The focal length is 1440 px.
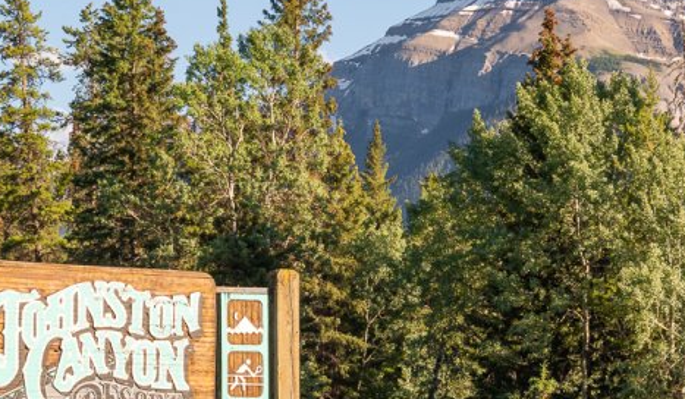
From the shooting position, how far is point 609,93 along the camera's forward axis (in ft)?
176

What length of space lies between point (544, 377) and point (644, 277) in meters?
4.61

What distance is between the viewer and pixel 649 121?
181ft

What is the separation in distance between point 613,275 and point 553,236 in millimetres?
2434

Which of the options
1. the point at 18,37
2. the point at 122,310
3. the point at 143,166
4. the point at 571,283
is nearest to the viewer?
the point at 122,310

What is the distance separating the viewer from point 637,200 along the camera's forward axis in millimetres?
49961

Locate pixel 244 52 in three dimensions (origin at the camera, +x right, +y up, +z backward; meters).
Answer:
(-3.96, 5.95, -58.15)

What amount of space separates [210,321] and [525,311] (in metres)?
32.1

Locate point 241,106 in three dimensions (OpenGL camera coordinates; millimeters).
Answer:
(-3859, 3551, -54920)

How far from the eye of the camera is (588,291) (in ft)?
159

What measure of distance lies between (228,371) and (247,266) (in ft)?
104

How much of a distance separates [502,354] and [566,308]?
2.73 metres

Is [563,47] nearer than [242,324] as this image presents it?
No

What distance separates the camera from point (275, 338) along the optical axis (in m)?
18.0

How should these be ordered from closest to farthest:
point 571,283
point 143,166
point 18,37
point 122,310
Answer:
point 122,310, point 571,283, point 143,166, point 18,37

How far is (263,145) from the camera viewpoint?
179 ft

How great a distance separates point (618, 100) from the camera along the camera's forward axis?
51.7m

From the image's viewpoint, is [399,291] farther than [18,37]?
No

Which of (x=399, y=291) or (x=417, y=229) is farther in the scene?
(x=417, y=229)

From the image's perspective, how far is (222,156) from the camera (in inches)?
2064

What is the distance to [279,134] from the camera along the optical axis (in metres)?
56.0

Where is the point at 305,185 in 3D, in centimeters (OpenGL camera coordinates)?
(-130, 49, -5119)

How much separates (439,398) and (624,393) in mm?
10811
